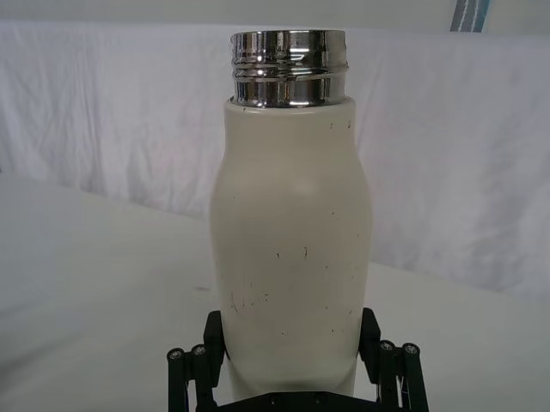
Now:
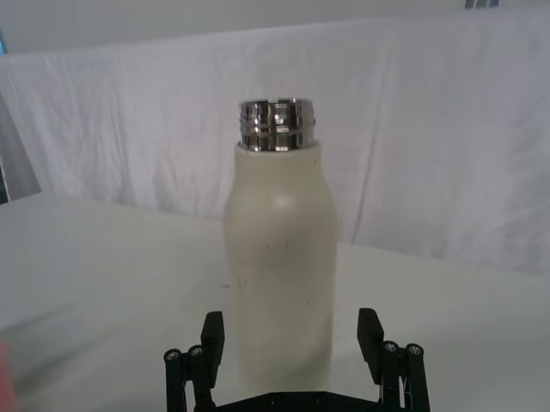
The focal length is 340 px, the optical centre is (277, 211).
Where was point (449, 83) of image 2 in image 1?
[435, 100]
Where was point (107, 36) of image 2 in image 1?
[84, 10]
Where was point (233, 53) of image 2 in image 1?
[222, 46]
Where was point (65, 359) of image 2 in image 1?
[23, 363]
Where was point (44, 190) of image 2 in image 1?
[4, 170]
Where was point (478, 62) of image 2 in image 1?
[464, 82]
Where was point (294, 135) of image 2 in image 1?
moved
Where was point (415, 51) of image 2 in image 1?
[406, 65]
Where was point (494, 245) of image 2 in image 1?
[464, 259]
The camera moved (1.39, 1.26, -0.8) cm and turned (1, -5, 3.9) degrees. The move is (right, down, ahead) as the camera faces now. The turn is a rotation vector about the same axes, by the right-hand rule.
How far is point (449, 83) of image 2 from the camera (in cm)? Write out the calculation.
Same point in image 1: (435, 100)
Lens distortion: small
Corrected for the turn = (435, 100) rotated by (-1, 5, -3.9) degrees = (463, 90)
Disparity in x = 463 − 449 = 14 px
Pixels from centre = 463 − 277 = 186 px
Depth = (focal length × move right − pixels from centre × move ahead) / disparity = (340 × 1.39 − 186 × (-0.8)) / 14 = (472.6 − (-148.8)) / 14 = 621.4 / 14 = 44.4 cm
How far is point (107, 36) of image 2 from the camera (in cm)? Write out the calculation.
Same point in image 1: (84, 10)
Lens distortion: small
Corrected for the turn = (84, 10) rotated by (-1, 5, -3.9) degrees = (111, 39)
Disparity in x = 111 − 107 = 4 px, too small to triangulate
Estimated depth ≈ 91.4 cm
